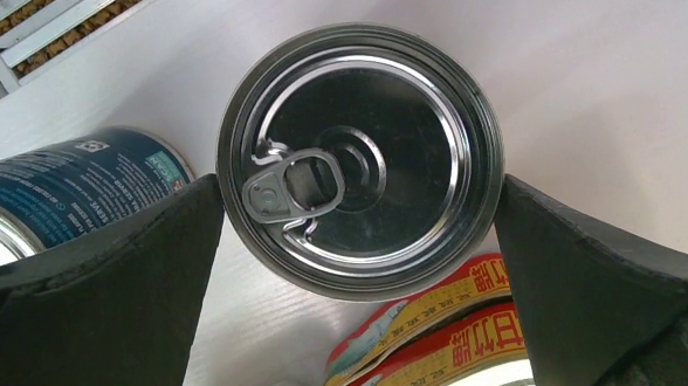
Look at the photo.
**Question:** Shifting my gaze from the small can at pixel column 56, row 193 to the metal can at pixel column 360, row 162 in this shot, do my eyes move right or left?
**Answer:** Right

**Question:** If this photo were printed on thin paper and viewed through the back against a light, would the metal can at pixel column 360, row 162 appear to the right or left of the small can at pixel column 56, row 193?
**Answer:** Left

